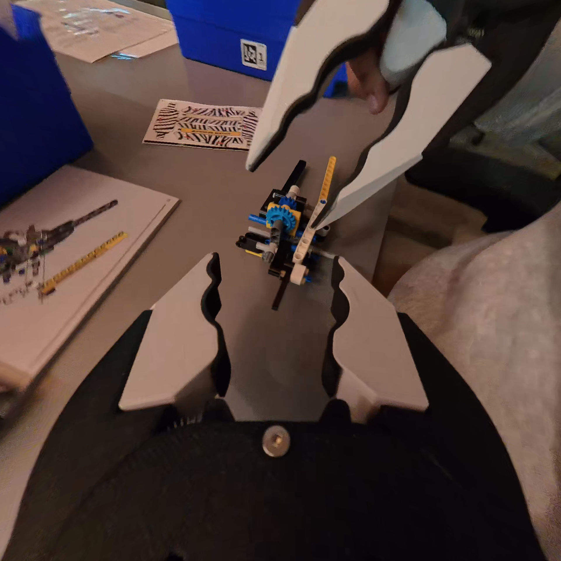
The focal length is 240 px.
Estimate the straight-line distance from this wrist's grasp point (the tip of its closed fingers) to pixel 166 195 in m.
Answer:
0.157

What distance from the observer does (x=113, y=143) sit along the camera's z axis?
27.1cm

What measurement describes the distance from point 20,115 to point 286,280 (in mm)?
259

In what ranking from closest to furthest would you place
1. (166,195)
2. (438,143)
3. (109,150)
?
(438,143) → (166,195) → (109,150)

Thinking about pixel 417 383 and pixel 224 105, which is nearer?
pixel 417 383

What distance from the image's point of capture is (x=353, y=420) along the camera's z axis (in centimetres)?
7.0

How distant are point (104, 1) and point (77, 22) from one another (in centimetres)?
13.8

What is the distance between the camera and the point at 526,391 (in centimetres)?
11.5

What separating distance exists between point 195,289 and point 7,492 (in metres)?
0.149

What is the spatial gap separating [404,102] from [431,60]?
0.017m

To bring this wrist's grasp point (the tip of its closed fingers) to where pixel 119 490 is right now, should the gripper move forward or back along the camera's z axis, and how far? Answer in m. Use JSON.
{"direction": "back", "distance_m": 0.109}

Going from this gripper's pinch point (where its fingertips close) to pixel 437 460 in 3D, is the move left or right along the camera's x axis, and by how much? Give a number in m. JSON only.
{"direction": "right", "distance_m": 0.034}

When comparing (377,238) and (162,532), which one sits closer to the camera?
(162,532)

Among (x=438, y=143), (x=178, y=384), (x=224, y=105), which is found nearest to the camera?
(x=178, y=384)

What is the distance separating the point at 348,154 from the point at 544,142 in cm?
21.9

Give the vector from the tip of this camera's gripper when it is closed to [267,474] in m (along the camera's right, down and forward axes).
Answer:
(-0.002, 0.052, -0.107)

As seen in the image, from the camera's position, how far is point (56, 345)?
0.512ft

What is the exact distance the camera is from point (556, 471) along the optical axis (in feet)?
0.325

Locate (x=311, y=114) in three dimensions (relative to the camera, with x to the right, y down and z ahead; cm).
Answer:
(4.7, -24.8, 35.2)

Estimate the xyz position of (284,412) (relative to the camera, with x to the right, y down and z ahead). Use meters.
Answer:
(0.003, 0.086, 0.154)

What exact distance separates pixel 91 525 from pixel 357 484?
0.152 ft

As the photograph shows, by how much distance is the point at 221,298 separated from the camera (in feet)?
0.622

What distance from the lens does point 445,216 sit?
0.289 m

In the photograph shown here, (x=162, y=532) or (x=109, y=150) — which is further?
(x=109, y=150)

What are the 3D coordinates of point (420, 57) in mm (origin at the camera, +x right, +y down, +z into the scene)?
(73, -117, 123)

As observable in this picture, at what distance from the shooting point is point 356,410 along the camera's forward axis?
6.8cm

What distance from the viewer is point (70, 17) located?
435 mm
